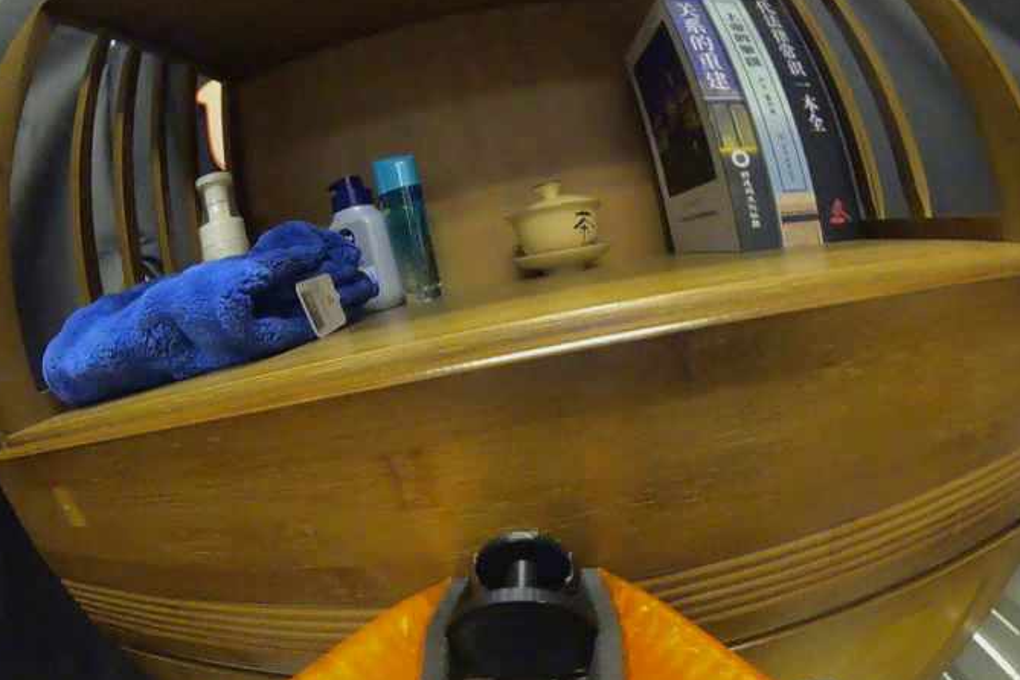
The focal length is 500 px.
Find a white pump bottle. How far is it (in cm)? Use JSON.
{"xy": [220, 218], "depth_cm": 38.3}
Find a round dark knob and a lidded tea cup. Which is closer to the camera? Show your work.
Round dark knob: pixel (522, 613), depth ≈ 10.7 cm
Lidded tea cup: pixel (558, 226), depth ≈ 40.7 cm
Comparison: 10.7 < 40.7
Closer: round dark knob
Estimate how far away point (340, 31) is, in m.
0.403
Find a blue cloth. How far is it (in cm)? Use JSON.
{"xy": [202, 314], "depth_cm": 18.4}
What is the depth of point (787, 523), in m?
0.148
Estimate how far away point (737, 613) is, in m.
0.154
